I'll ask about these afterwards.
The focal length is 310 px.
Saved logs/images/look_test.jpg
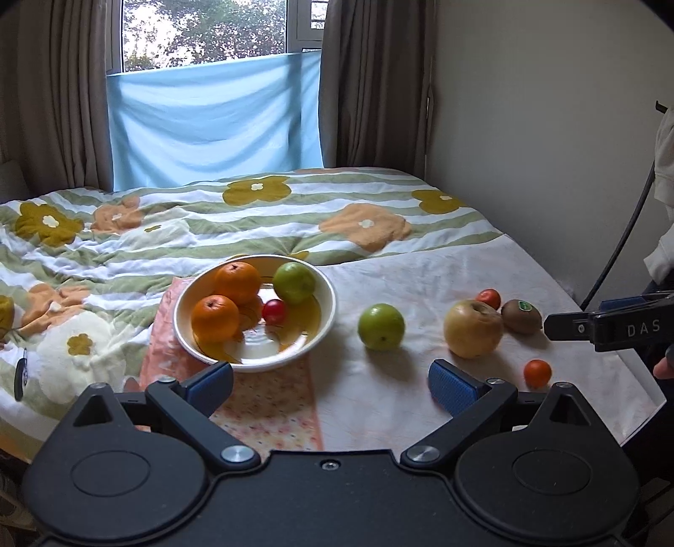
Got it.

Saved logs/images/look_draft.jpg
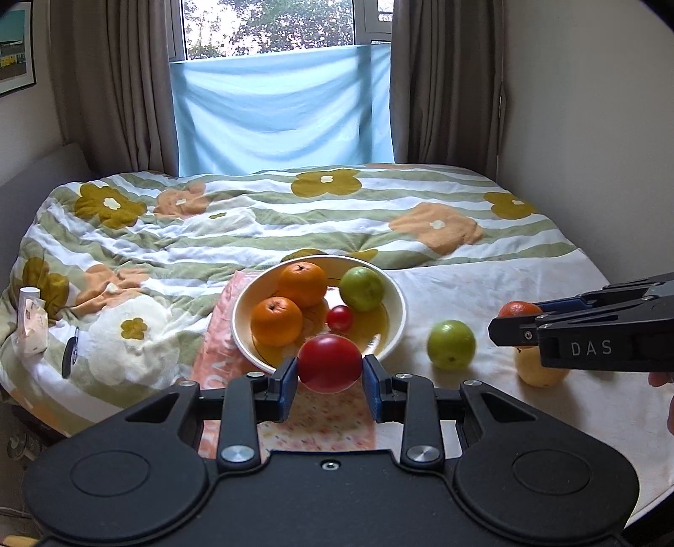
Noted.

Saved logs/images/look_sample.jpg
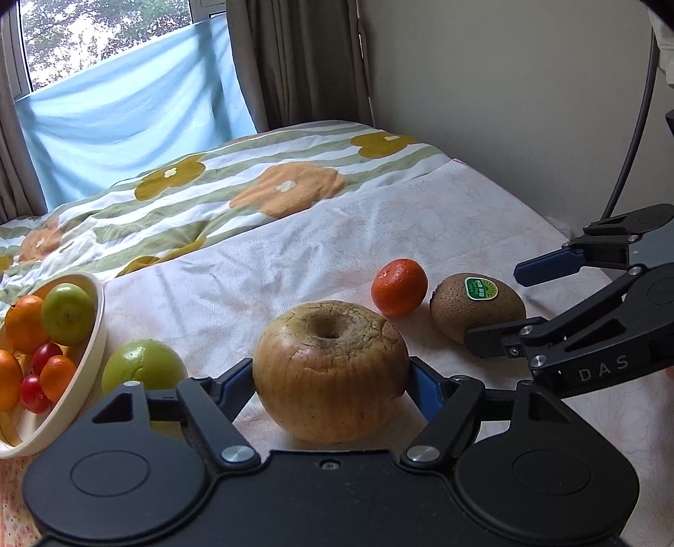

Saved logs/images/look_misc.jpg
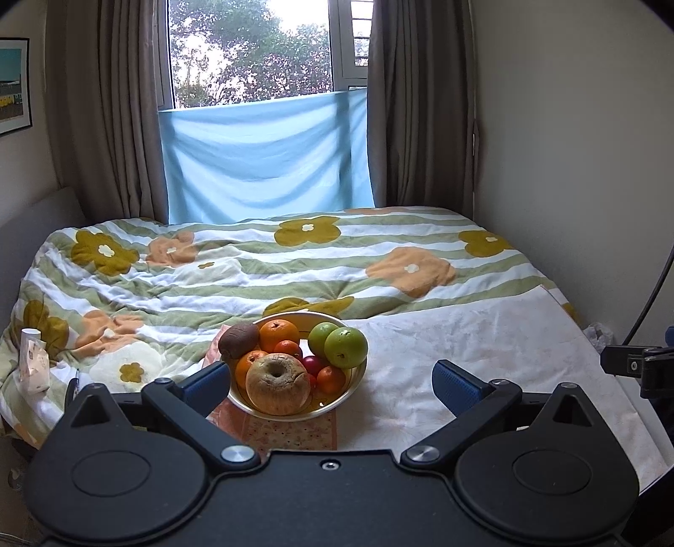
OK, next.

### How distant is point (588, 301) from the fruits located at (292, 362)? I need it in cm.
107.5

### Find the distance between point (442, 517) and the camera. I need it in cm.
4.3

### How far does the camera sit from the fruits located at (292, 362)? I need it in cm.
34.4

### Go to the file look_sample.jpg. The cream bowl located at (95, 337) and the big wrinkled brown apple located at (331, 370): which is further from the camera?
cream bowl

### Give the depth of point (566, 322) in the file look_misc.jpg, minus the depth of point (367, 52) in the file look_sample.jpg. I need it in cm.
-61.6

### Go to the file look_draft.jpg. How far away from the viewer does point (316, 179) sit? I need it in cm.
115.8

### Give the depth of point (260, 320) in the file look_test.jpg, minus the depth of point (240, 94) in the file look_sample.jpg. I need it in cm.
-82.8

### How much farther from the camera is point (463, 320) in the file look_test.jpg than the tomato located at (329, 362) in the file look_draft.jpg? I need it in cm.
18.0

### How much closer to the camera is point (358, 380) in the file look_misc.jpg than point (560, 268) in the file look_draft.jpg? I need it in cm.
7.1

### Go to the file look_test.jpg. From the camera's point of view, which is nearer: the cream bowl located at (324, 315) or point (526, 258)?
cream bowl located at (324, 315)

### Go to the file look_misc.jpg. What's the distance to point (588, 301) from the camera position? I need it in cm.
83.2

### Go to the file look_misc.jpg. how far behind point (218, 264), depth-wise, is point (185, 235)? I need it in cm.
18.6

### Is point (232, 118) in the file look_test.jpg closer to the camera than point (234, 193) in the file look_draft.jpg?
no

